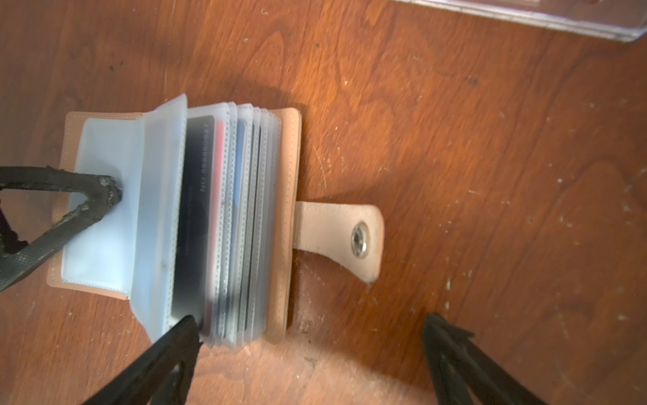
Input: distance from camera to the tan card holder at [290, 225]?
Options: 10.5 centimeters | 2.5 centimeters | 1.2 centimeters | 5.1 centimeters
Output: 10.5 centimeters
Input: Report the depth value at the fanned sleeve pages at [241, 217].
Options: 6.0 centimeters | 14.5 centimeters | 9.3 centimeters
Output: 9.3 centimeters
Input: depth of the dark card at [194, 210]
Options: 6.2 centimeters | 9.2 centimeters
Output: 9.2 centimeters
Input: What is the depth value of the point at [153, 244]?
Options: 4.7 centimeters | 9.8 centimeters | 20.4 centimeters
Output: 9.8 centimeters
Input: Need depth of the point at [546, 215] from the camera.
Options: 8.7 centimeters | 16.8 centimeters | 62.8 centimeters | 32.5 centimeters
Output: 8.7 centimeters
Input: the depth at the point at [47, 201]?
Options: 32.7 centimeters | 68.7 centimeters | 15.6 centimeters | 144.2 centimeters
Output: 15.6 centimeters
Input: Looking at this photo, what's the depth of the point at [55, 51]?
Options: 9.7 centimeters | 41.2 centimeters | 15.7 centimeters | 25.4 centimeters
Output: 15.7 centimeters
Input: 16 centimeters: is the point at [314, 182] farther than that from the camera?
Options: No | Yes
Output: No
